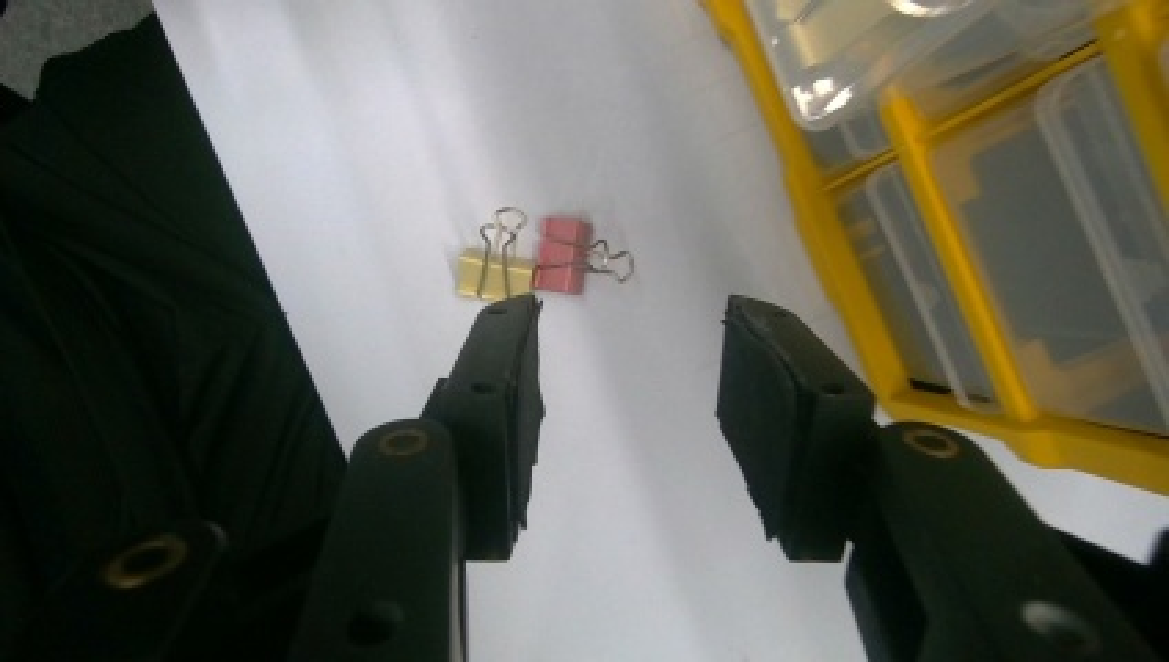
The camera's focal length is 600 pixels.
What is the longest measurement of the pink clip? [cm] Roughly is fine. Return JSON.
=> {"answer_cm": 4}
Before I pick it up, is the pink clip wider than 1.2 cm? Return JSON.
=> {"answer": true}
How far is the pink clip from where the picture was taken? [cm] Roughly is fine. Return JSON.
=> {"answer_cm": 34}
